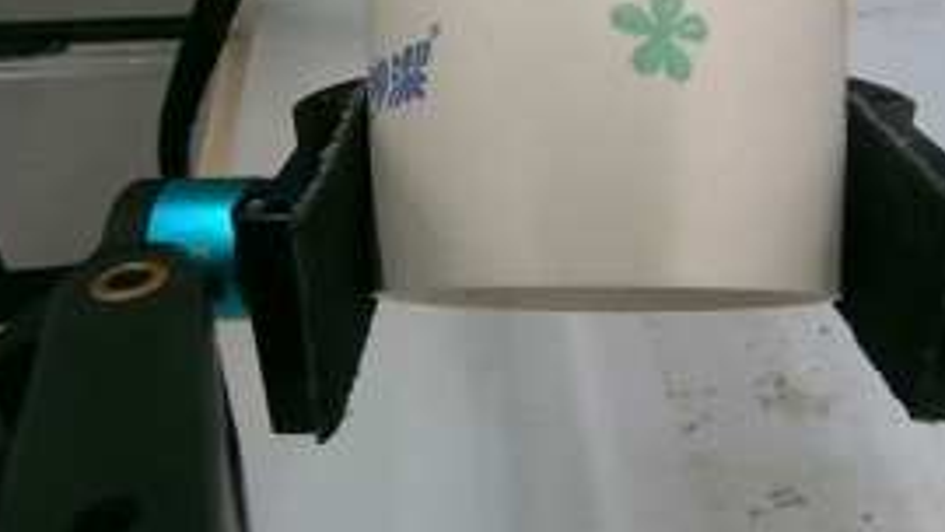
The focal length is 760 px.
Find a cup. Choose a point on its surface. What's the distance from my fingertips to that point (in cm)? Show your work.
Where the fingertips would meet: pixel (595, 218), depth ≈ 11.2 cm
Cup: pixel (607, 19), depth ≈ 7.9 cm
Forward = object depth - fingertip depth = 7.9 - 11.2 = -3.3 cm
Right of the fingertips ≈ -0.1 cm
Down from the fingertips ≈ -2.3 cm
Distance = sqrt(forward^2 + right^2 + down^2) = sqrt((-3.3)^2 + (-0.1)^2 + (-2.3)^2) = 4.0 cm
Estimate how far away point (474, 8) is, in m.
0.082
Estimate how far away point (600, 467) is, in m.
0.210
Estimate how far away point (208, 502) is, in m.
0.050
